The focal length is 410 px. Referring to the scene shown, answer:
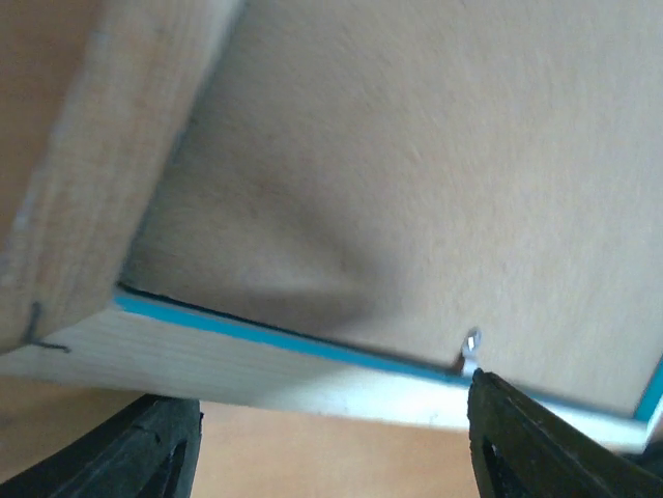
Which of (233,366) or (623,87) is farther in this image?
(623,87)

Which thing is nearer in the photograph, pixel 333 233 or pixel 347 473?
pixel 333 233

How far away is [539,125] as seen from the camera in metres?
0.127

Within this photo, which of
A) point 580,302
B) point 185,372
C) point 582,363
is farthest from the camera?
point 582,363

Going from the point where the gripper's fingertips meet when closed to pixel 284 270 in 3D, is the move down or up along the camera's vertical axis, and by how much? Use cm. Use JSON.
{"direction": "up", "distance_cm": 3.0}

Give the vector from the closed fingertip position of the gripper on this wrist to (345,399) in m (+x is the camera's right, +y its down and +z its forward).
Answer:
(0.003, 0.005, 0.014)

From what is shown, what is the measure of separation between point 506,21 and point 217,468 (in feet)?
0.473

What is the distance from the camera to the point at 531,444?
6.5 cm

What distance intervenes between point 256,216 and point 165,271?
0.075 feet

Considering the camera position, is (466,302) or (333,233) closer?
(333,233)

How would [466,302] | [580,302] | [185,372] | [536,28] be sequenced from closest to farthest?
[185,372] → [536,28] → [466,302] → [580,302]

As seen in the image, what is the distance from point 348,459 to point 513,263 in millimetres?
88

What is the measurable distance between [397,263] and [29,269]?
0.085m

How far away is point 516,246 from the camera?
5.50 inches

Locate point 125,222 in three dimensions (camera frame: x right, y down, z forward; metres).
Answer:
(-0.038, -0.005, 0.075)

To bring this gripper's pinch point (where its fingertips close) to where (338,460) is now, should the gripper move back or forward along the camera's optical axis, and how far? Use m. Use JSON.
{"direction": "forward", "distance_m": 0.039}

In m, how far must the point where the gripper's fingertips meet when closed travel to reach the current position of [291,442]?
0.037

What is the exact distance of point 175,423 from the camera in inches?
3.18

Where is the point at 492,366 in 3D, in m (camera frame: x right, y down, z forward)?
(0.063, 0.045, 0.155)

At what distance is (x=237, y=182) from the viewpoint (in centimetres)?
8.8

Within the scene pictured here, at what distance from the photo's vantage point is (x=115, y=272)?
76mm

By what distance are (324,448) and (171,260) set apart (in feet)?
0.268

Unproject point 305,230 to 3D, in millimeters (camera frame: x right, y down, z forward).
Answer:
(-6, -5, 99)

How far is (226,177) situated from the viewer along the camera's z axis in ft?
0.283

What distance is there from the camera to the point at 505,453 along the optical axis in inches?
3.01

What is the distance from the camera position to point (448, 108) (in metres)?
0.108
